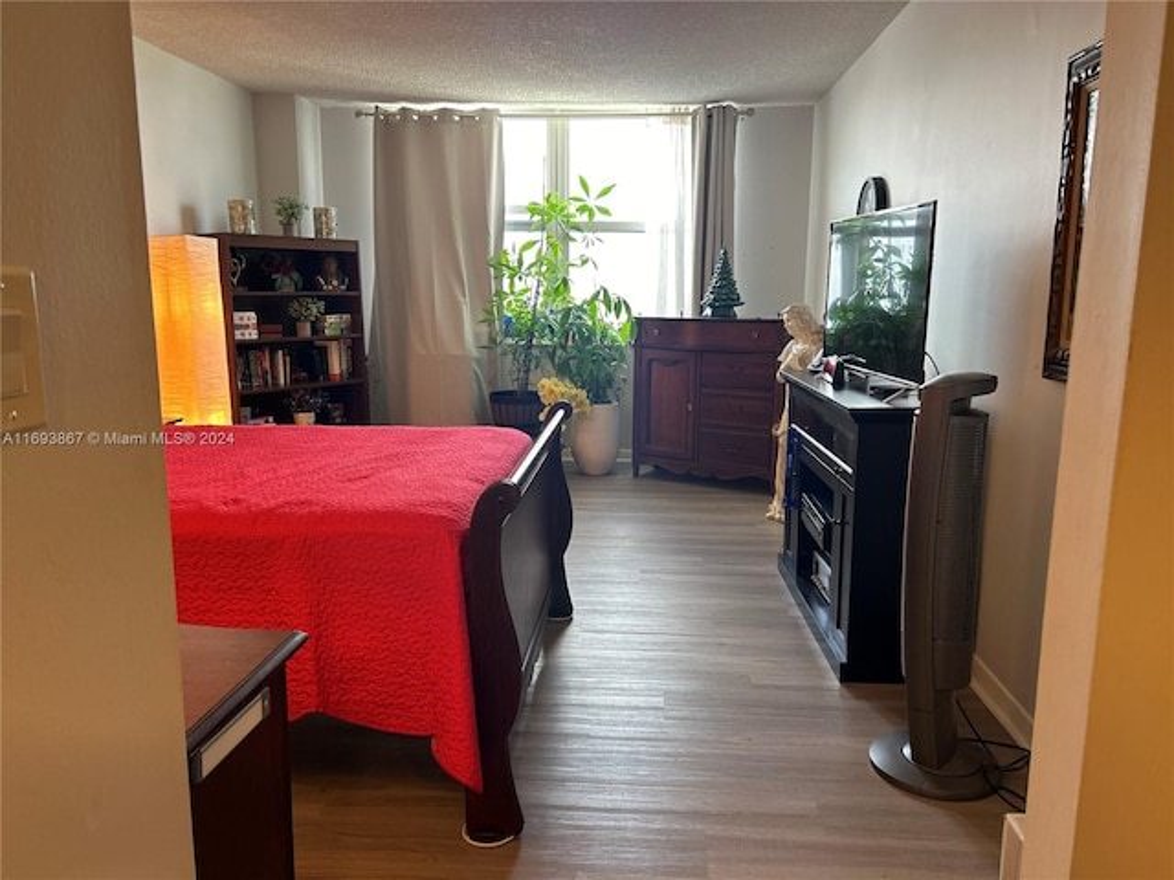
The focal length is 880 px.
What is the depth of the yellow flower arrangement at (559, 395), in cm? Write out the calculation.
Opposite edges: (538, 397), (589, 397)
True size: about 31.1 cm
Apparent size = 589 - 538 = 51 px
Depth = focal length * true size / apparent size = 880 * 31.1 / 51 = 536.6 cm
